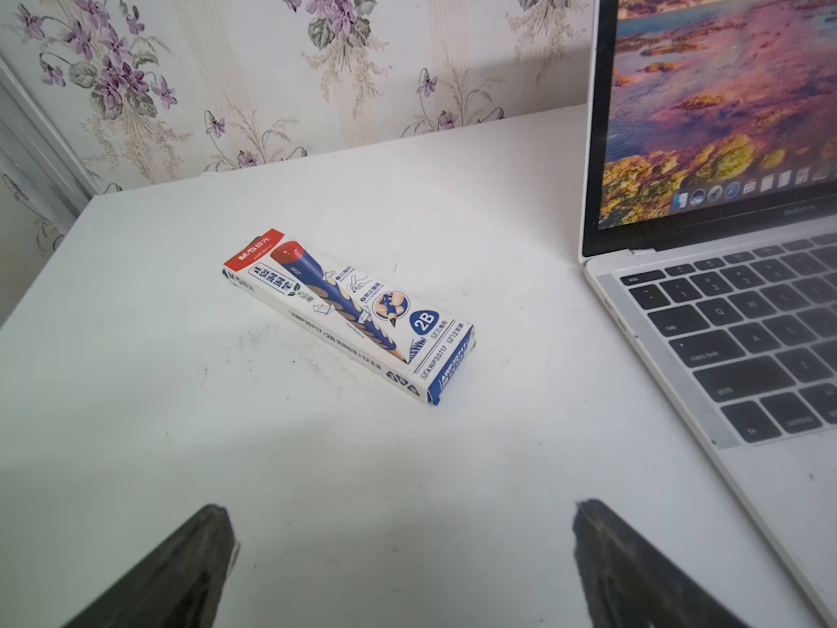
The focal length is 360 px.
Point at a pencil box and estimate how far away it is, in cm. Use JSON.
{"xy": [393, 331], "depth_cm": 20.7}
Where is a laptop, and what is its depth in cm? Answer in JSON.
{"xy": [752, 238], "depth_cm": 23.1}
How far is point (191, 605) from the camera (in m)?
0.080
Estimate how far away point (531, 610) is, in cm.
13.6
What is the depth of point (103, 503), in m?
0.181
